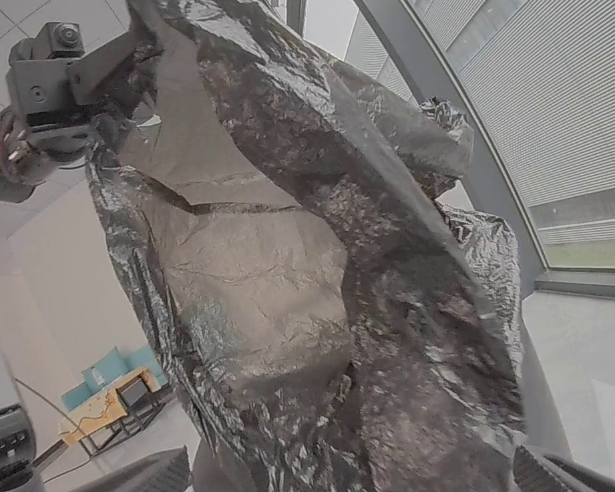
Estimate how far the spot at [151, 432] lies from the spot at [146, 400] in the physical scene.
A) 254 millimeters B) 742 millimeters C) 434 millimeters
B)
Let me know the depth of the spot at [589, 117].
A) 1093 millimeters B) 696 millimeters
B)
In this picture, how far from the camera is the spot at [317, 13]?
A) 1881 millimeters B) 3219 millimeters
A)
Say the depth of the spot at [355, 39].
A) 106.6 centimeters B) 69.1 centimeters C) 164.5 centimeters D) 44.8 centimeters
C)
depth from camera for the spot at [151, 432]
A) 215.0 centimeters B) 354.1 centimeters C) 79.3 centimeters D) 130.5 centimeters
A)
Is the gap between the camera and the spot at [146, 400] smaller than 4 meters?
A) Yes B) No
A)
